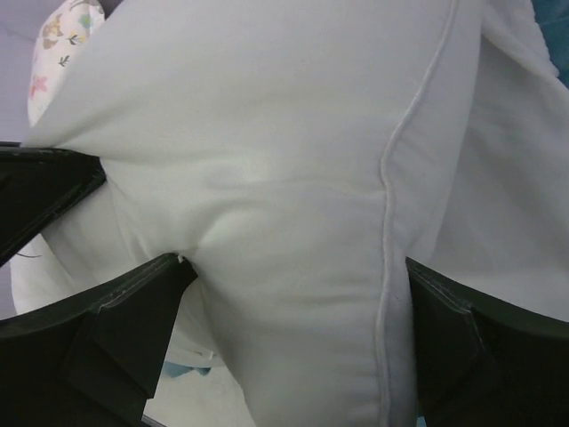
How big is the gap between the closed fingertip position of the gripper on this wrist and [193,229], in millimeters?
40

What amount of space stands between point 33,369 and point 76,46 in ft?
2.398

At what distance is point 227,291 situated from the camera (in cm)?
12.4

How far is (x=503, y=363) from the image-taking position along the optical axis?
7.0cm

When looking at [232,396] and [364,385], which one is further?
[232,396]

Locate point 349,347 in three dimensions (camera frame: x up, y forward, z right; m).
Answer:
(-0.039, 0.105, 0.020)

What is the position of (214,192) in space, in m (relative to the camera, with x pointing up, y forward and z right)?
(0.009, 0.125, -0.025)

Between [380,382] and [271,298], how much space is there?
4.1 cm

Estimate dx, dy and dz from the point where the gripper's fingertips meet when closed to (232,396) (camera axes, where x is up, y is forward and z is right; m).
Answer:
(-0.206, 0.286, -0.063)

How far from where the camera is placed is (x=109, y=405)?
0.089 metres

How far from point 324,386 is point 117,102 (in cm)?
13.7

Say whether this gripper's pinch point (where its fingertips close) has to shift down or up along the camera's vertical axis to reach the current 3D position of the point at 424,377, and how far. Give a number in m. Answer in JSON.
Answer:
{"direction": "down", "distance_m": 0.032}

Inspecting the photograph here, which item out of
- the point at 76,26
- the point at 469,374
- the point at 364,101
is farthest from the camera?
the point at 76,26

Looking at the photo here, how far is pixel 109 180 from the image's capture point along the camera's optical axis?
14.9cm

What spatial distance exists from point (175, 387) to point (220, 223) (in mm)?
476

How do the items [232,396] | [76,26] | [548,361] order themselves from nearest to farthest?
1. [548,361]
2. [232,396]
3. [76,26]

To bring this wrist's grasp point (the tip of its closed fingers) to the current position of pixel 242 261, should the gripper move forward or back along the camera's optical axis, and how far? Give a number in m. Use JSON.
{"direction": "back", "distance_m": 0.030}

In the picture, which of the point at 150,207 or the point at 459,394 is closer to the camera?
the point at 459,394

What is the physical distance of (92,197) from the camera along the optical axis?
152 mm

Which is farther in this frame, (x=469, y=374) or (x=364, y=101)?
(x=364, y=101)

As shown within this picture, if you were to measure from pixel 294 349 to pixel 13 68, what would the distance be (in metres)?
0.934

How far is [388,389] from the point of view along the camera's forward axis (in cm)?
10.4

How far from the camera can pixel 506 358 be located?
6.9cm

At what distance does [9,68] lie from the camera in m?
0.726

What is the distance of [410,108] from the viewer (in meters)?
0.119

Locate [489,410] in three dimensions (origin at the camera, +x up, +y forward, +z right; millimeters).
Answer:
(-42, 76, 45)

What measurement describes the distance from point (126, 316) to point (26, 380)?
38 millimetres
